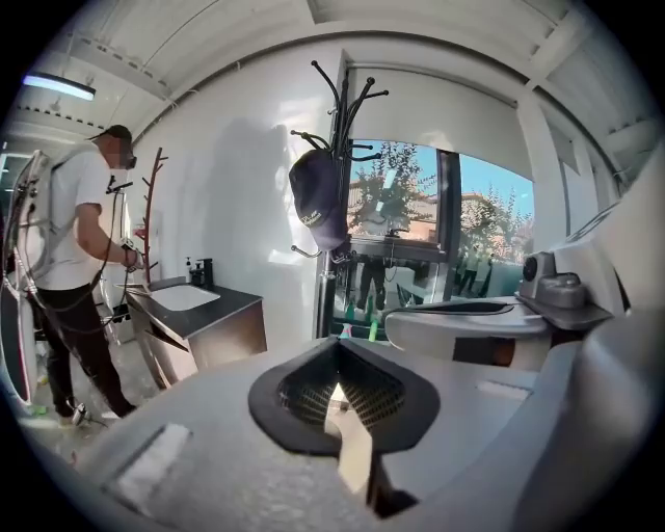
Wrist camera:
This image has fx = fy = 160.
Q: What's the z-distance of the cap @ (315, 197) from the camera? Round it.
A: about 0.37 meters
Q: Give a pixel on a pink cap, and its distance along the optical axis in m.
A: I can't tell, because I don't see any pink cap.
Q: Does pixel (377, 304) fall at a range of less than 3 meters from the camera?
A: yes
